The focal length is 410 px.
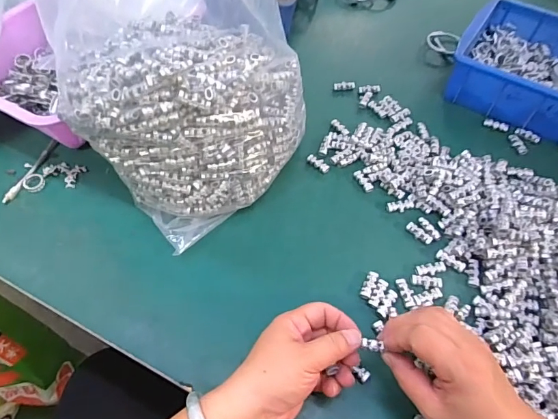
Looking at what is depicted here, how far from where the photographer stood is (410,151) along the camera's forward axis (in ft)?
1.70

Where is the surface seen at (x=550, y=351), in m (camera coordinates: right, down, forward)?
(0.239, 0.126, 0.376)

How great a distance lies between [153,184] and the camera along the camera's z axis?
16.51 inches

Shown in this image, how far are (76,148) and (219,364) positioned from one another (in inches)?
12.97

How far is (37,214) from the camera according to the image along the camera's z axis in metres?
0.46

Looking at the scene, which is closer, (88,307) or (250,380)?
(250,380)

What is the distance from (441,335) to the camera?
1.011 feet

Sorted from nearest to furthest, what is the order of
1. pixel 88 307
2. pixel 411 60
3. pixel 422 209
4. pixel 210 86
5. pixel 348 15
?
pixel 210 86
pixel 88 307
pixel 422 209
pixel 411 60
pixel 348 15

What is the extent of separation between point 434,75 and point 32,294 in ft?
1.94

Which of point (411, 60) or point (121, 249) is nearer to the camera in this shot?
point (121, 249)

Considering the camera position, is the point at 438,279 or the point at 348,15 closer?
the point at 438,279

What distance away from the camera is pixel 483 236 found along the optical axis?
44.0 cm

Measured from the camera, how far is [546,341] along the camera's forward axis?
1.272 feet

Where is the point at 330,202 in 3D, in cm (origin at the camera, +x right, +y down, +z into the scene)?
(6.0, -0.8, 48.2)

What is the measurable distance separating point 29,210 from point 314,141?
35.3cm

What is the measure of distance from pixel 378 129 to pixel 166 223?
29.6 centimetres

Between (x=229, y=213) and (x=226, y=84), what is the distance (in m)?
0.15

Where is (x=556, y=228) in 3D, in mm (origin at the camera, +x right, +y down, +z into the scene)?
(287, 20, 438)

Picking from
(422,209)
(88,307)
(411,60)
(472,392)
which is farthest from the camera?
(411,60)

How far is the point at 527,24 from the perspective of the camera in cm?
59.5

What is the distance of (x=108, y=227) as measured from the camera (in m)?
0.45

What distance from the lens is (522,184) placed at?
49.2cm

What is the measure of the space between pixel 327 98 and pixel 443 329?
1.203 feet
